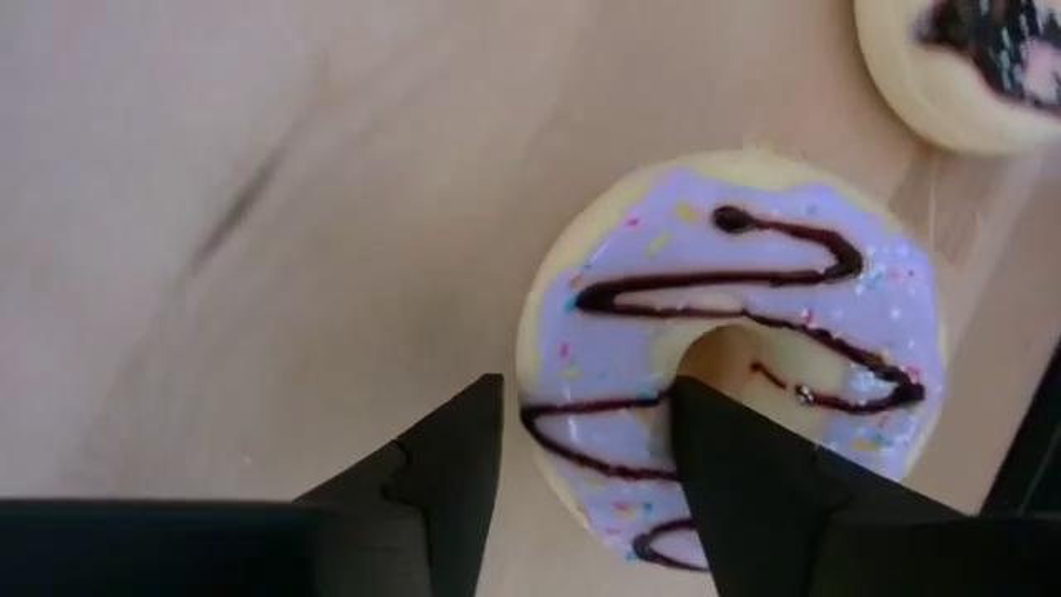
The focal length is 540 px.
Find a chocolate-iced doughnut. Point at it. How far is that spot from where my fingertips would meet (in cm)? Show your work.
Where the fingertips would meet: at (585, 397), depth ≈ 11.0 cm
Chocolate-iced doughnut: at (731, 272), depth ≈ 8.8 cm
Forward = object depth − fingertip depth = 8.8 − 11.0 = -2.2 cm
Right of the fingertips ≈ 2.2 cm
Down from the fingertips ≈ -2.4 cm
Total distance = √(forward² + right² + down²) = √((-2.2)² + 2.2² + (-2.4)²) = 3.9 cm
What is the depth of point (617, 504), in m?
0.10
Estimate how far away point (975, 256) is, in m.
0.17
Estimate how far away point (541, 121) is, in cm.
12.3
